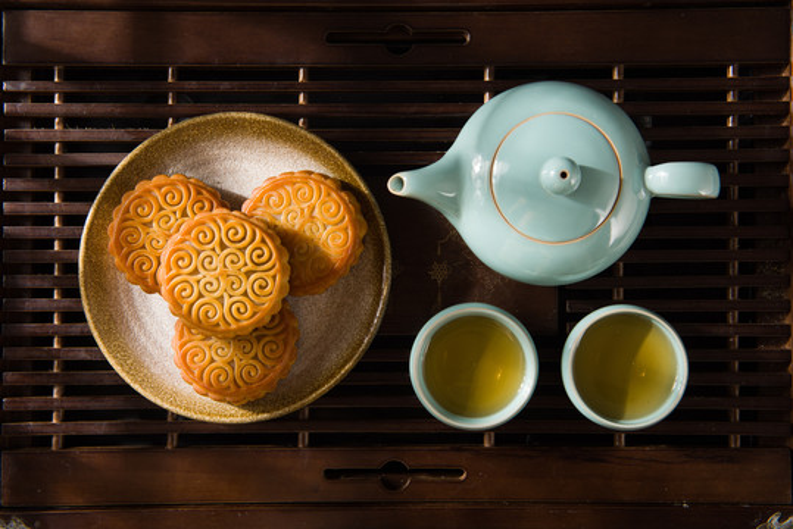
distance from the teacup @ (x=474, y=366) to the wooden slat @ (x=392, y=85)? The segment joining the teacup @ (x=474, y=366) and the wooden slat @ (x=392, y=85) has a length of 17.1 centimeters.
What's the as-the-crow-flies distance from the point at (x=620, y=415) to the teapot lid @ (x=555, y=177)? The distance separating the point at (x=620, y=415) and the teapot lid @ (x=555, y=177) is roughly 16.4 centimeters.
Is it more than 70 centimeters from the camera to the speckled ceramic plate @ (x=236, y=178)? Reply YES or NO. NO
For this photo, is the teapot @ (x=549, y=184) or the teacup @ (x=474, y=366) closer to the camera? Measured from the camera, the closer of the teapot @ (x=549, y=184) and the teacup @ (x=474, y=366) is the teapot.
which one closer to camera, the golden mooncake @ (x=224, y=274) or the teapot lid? Of the two, the golden mooncake @ (x=224, y=274) and the teapot lid, the one nearest the camera is the teapot lid.
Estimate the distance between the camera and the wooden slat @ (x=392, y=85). In camera coordinates, the wooden slat @ (x=392, y=85) has a depth of 54.1 centimeters.
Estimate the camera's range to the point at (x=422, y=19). The camera is separated from the point at (x=422, y=19) by 53.9 centimeters.
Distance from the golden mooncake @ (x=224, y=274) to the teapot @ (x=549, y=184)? The golden mooncake @ (x=224, y=274) lies at a distance from the teapot @ (x=549, y=184) of about 18.0 centimeters.
